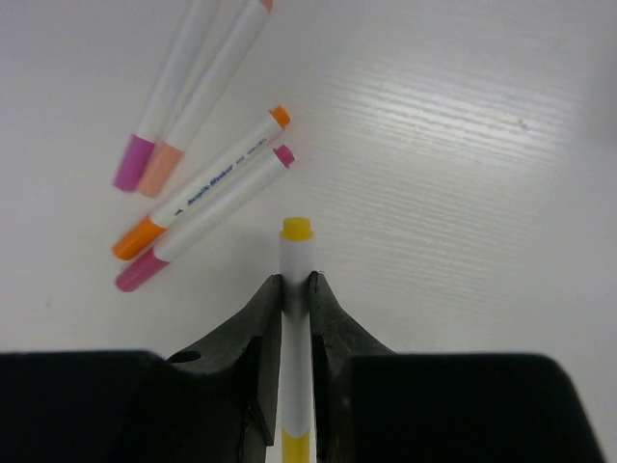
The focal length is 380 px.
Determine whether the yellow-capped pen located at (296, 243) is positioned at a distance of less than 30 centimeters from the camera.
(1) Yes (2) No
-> (1) Yes
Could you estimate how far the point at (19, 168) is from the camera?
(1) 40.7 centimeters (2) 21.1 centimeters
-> (2) 21.1 centimeters
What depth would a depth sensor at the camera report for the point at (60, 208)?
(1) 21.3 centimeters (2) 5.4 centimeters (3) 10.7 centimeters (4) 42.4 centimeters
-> (1) 21.3 centimeters
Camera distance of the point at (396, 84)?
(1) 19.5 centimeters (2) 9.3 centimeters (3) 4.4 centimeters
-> (1) 19.5 centimeters
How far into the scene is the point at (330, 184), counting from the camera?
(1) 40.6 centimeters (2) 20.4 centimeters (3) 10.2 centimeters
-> (2) 20.4 centimeters
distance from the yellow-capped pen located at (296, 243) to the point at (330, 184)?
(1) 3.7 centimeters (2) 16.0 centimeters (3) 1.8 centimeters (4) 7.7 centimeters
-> (4) 7.7 centimeters
